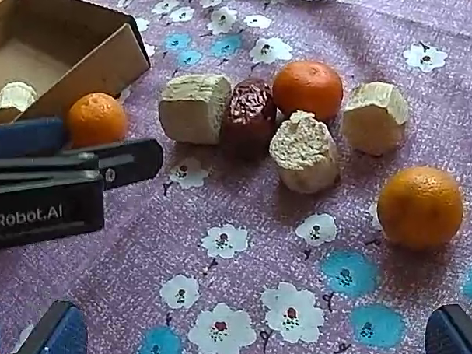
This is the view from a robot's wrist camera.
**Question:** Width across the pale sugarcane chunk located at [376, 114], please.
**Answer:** 28 mm

